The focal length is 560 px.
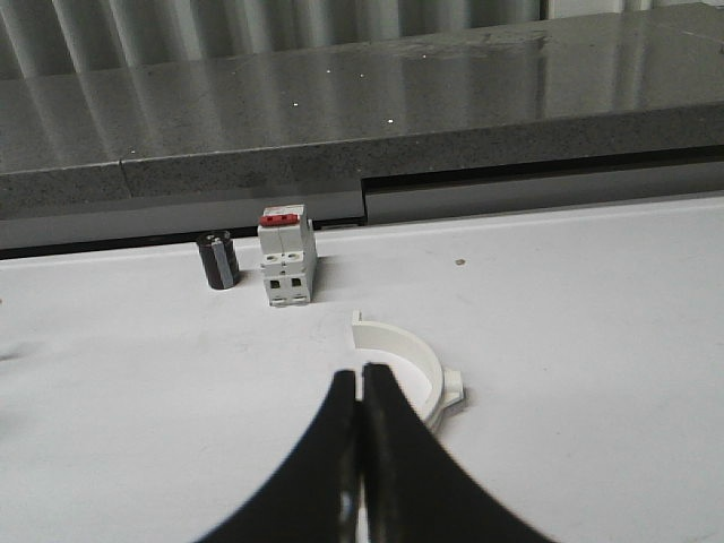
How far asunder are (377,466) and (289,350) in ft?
1.108

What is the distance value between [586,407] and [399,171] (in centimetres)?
28.3

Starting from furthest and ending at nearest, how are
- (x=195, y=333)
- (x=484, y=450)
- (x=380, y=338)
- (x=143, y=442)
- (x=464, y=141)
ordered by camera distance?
(x=464, y=141)
(x=195, y=333)
(x=380, y=338)
(x=143, y=442)
(x=484, y=450)

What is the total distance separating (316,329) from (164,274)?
18.8cm

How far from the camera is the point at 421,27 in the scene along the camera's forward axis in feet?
3.376

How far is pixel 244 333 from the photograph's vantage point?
44.1 centimetres

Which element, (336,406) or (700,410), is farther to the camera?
(700,410)

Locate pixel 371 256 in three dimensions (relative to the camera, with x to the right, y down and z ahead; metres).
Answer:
(0.012, -0.002, 0.524)

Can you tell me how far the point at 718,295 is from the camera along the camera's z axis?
1.364 ft

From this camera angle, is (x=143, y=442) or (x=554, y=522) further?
(x=143, y=442)

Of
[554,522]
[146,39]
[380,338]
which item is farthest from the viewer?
[146,39]

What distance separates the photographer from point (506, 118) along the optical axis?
530 millimetres

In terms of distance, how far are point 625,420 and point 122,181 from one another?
0.474 meters

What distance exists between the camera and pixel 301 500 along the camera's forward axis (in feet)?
0.226

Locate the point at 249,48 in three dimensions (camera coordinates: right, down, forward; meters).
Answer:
(-0.205, -0.396, 1.056)

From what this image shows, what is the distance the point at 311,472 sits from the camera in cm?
7.6

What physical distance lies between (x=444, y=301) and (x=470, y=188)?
165mm

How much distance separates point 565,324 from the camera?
0.406 metres

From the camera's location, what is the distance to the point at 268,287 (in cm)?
45.7

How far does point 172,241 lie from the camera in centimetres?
59.7

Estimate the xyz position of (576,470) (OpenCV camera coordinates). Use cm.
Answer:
(11.6, 11.2, 29.8)

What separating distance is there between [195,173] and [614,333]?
0.393m

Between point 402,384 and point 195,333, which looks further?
point 195,333
